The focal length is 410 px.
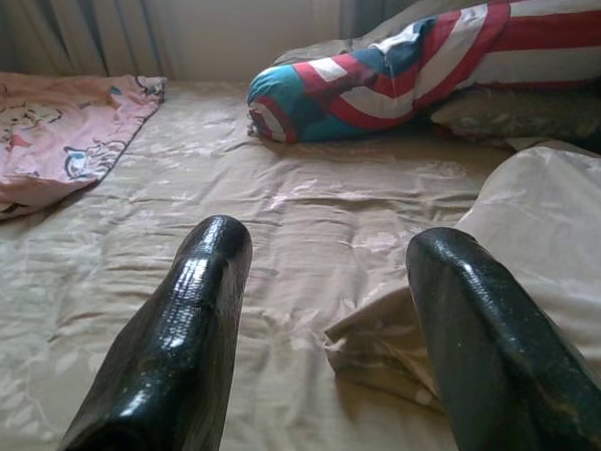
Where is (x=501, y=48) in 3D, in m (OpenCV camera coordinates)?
(0.435, -0.383, 0.856)

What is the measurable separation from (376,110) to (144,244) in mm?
615

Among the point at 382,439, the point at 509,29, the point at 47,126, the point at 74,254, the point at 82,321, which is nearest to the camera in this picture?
the point at 382,439

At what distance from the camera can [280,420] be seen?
1.377 feet

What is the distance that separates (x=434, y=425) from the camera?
41.3 centimetres

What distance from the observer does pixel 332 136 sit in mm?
1005

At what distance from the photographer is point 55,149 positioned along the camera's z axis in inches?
36.32

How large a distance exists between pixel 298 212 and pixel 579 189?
46.8 centimetres

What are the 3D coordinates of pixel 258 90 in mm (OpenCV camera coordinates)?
(-104, -330, 976)

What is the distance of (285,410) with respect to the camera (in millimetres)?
429

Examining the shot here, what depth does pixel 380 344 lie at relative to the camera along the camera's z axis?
1.535 feet

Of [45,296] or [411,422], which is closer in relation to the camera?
[411,422]

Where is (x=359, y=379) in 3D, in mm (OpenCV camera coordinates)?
(67, 176, 459)

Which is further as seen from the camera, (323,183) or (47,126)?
(47,126)

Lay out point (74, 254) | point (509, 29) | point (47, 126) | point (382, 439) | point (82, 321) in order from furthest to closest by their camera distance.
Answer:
point (47, 126)
point (509, 29)
point (74, 254)
point (82, 321)
point (382, 439)

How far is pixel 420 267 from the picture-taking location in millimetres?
99

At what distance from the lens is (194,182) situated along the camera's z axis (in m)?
0.86

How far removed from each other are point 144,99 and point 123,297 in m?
0.85

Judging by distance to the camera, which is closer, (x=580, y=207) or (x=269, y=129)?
(x=580, y=207)

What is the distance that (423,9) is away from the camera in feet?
3.60

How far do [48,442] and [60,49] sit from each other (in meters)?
1.48

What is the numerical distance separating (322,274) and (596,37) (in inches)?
31.32

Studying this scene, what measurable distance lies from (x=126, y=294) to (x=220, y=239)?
1.803 feet
